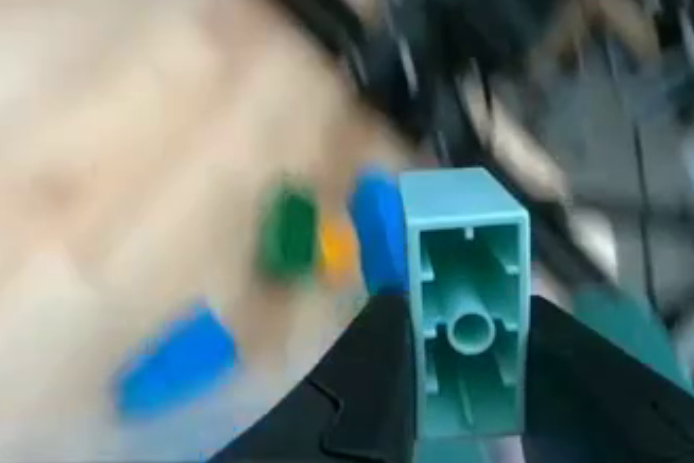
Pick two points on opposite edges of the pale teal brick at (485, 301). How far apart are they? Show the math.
Actual span ≈ 1.6 cm
Endpoints: (411, 306), (530, 299)
Span in pixels = sqrt((530 - 411)^2 + (306 - 299)^2) = 119 px
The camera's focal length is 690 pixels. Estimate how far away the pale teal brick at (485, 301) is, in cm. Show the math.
Distance = focal length * actual span / span in pixels = 690 * 1.6 / 119 = 9.3 cm
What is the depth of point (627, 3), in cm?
286.4
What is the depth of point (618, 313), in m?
0.510
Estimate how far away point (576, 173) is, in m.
3.248
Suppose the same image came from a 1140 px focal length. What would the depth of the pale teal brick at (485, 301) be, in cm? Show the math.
Distance = focal length * actual span / span in pixels = 1140 * 1.6 / 119 = 15.3 cm
